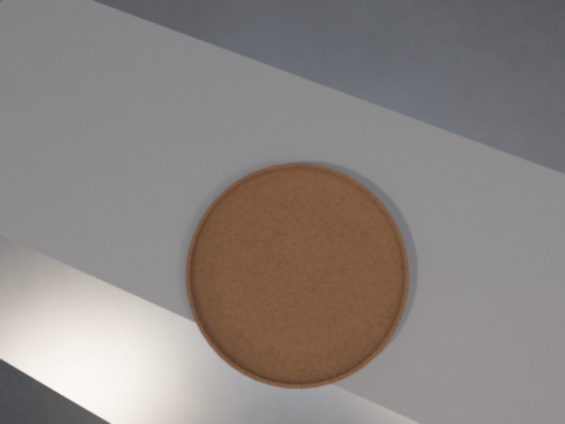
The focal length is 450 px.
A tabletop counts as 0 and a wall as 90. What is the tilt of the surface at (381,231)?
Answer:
24°
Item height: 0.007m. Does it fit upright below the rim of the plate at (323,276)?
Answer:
yes
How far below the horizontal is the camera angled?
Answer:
81°
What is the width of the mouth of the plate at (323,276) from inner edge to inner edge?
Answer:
0.182m
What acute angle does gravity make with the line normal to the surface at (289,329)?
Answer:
0°
